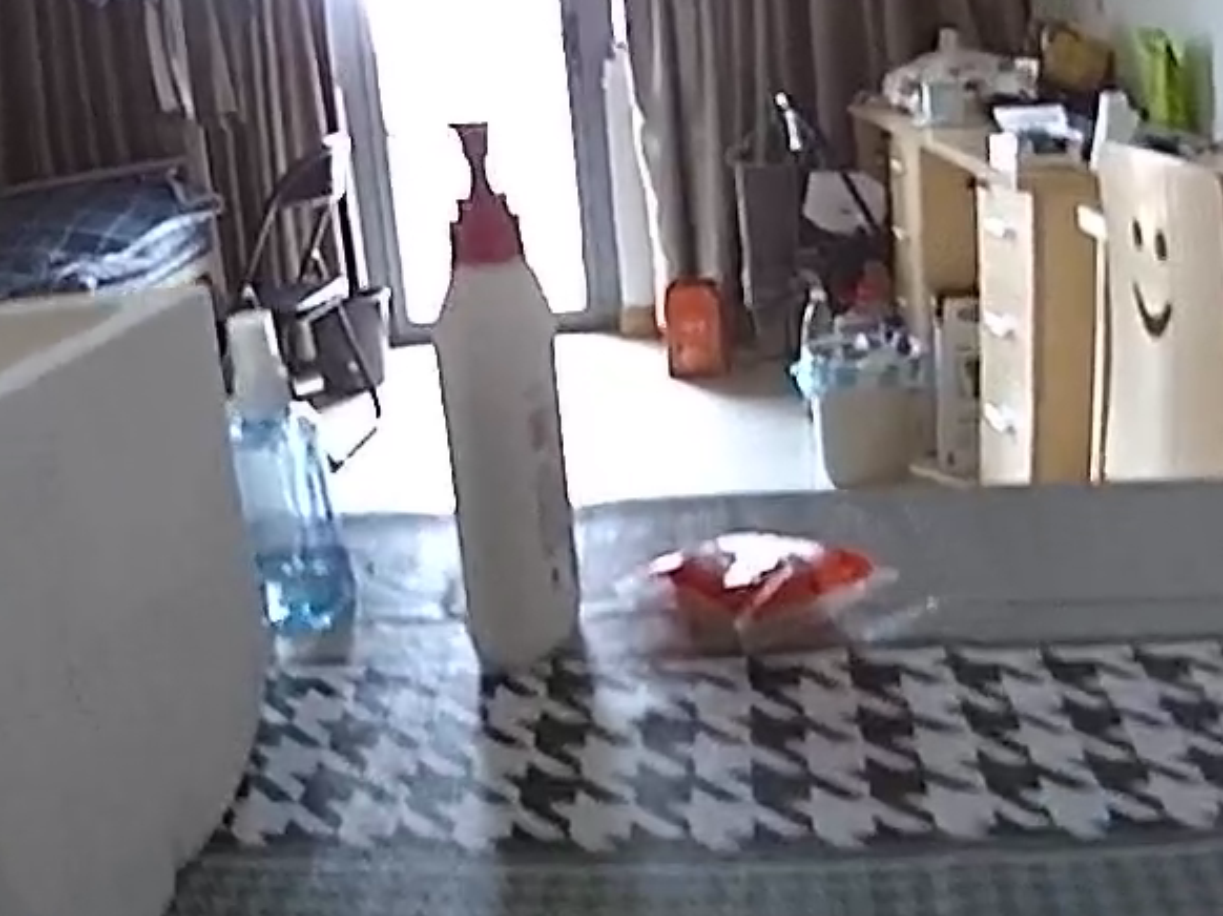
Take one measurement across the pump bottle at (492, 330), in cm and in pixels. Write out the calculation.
Physical size ≈ 19.5 cm
Opposite edges: (469, 128), (532, 669)
Size in the image = √((532 − 469)² + (669 − 128)²) = 545 px
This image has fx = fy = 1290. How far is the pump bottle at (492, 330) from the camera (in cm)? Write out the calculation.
Distance from the camera = focal length × physical size / size in the image = 1290 × 19.5 / 545 = 46.2 cm
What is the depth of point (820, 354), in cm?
271.2
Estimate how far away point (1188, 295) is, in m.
1.063
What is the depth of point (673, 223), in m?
3.710
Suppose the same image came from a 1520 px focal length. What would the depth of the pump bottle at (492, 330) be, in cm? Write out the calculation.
Distance from the camera = focal length × physical size / size in the image = 1520 × 19.5 / 545 = 54.4 cm
